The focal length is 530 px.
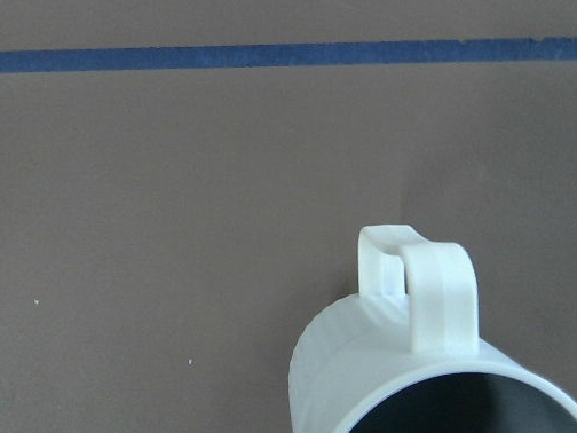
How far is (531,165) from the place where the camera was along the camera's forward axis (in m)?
0.241

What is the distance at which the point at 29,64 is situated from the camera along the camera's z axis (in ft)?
0.786

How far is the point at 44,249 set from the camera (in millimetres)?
249

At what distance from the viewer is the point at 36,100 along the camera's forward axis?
0.792ft

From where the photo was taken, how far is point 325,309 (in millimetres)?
249

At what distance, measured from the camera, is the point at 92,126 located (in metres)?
0.242

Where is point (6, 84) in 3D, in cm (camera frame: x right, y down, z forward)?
(-13.1, -6.1, 24.1)

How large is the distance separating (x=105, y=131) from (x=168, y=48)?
0.048 metres

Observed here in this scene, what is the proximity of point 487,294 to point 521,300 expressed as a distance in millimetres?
16

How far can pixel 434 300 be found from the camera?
0.171 metres

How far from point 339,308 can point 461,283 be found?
0.257 feet

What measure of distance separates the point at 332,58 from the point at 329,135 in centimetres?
3.4

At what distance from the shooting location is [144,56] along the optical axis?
23.8cm

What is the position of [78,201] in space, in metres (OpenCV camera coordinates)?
(-0.098, -0.007, 0.246)

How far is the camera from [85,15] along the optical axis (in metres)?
0.237

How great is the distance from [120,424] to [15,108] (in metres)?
0.158

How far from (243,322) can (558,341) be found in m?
0.145

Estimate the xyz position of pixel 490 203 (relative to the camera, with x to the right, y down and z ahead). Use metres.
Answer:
(0.091, -0.006, 0.243)
